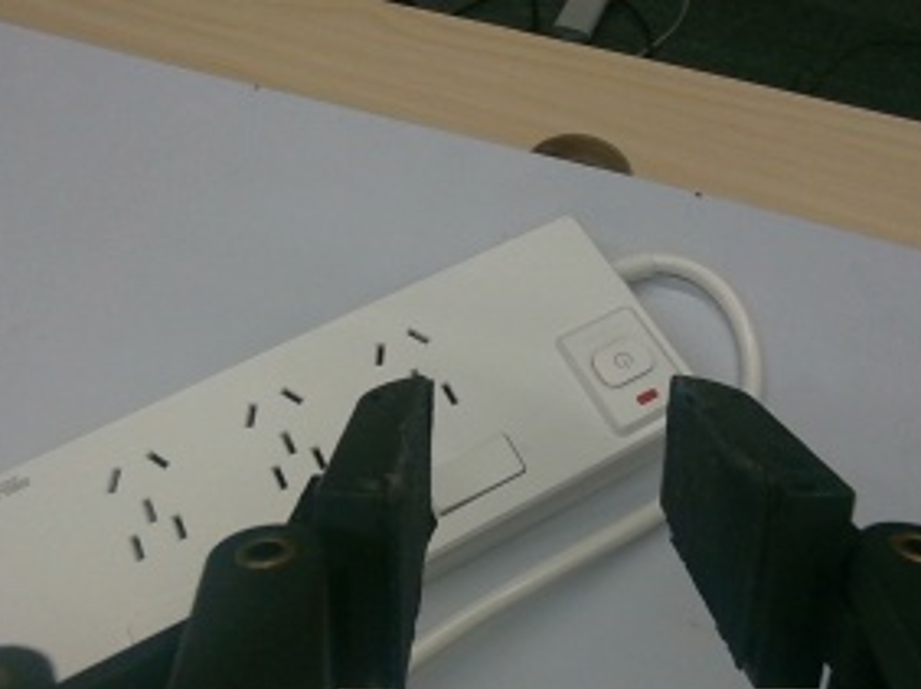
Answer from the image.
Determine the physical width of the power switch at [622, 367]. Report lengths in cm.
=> 2.7 cm
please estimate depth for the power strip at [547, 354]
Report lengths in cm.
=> 22.4 cm
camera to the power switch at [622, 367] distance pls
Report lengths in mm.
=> 218 mm
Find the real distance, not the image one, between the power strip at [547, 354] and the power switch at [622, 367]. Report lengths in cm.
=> 2.4 cm
